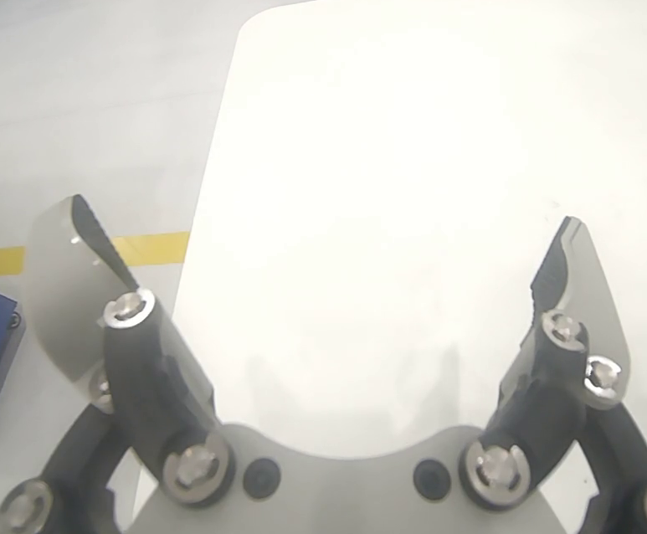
<question>Please report the distance between the lens and the point at (380, 398). Answer in a sentence.</question>
<answer>That's 26.8 cm.</answer>
<question>Next, the distance between the point at (301, 17) and the point at (380, 398). Tell me briefly.</question>
<answer>Looks like 46.1 cm.</answer>
<question>The point at (587, 351) nearer to the lens than the point at (38, 61)? Yes or no?</question>
<answer>Yes</answer>
